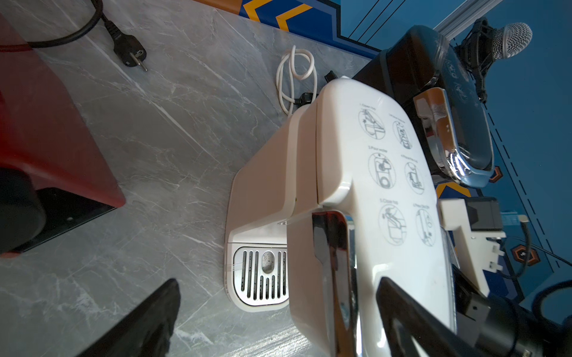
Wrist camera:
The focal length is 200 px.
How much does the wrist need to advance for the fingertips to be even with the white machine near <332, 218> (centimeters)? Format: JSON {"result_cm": 2.6}
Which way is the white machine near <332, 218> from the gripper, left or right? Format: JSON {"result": "right"}
